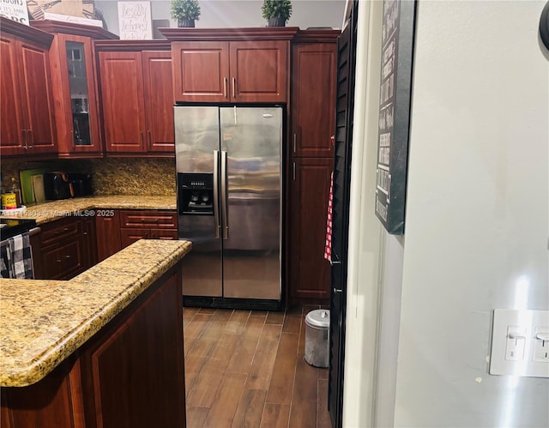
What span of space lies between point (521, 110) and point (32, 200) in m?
4.06

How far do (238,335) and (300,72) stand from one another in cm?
215

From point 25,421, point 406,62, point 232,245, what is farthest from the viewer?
point 232,245

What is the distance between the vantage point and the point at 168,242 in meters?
1.77

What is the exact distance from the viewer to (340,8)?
3883 mm

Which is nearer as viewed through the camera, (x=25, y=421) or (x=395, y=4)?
(x=395, y=4)

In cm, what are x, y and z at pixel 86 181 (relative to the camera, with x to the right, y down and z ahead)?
(-187, -32, 430)

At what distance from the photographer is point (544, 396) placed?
0.84 m

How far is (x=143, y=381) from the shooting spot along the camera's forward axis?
4.76 feet

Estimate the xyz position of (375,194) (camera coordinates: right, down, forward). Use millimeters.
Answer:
(258, -51, 1109)

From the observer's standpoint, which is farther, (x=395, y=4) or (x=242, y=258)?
(x=242, y=258)

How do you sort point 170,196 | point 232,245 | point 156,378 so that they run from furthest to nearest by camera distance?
point 170,196, point 232,245, point 156,378

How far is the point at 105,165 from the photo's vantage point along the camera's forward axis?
4.38 meters

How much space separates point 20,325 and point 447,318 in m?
0.96

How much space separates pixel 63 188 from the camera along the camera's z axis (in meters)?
4.03

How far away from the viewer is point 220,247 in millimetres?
3672

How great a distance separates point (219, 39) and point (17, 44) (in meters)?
1.51

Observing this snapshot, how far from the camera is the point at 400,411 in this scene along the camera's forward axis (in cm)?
87

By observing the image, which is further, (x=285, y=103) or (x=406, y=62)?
(x=285, y=103)

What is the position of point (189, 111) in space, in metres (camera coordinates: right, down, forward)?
(-0.69, -0.83, 3.48)

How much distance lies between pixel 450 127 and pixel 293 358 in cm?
251

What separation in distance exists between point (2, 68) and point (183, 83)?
129 cm

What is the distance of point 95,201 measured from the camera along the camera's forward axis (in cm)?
393
